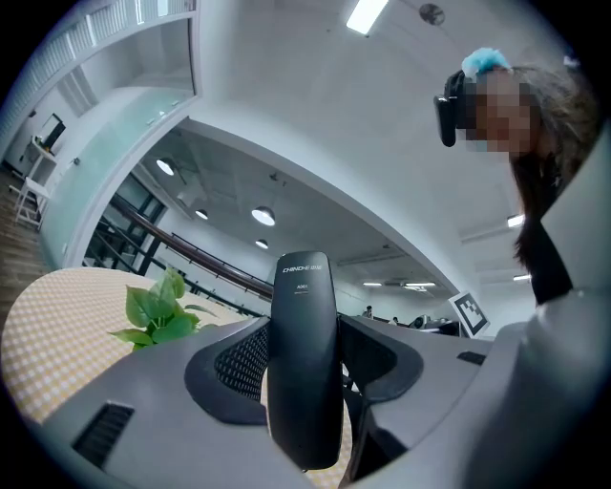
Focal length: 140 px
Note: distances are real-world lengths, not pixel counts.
- the point at 302,340 distance from the point at 184,263: 7.48 m.
- can see the black telephone handset: Yes.
